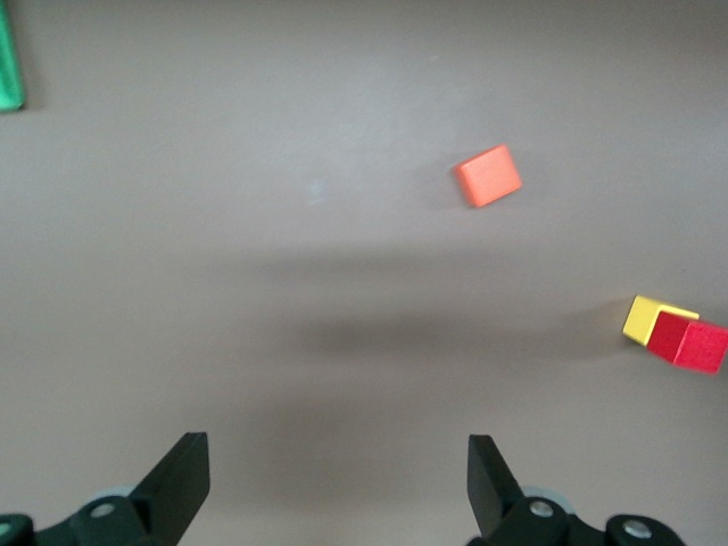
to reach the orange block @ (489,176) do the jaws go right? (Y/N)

Y

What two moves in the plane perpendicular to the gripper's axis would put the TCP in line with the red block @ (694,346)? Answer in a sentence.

To line the gripper up with the red block @ (694,346) in its own frame, it should move 34.2 centimetres right and 3.2 centimetres down.

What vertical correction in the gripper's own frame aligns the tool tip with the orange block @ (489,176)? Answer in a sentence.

The gripper's vertical error to the orange block @ (489,176), expressed in its own frame, is 14.3 centimetres up.

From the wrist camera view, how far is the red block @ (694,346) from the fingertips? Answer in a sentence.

From the end effector fingertips to the red block @ (694,346) it is 44.3 centimetres.

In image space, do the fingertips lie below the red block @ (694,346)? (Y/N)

Y.

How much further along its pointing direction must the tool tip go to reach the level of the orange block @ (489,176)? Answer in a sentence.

The remaining forward travel before the fingers are even with the orange block @ (489,176) is 32.0 centimetres.

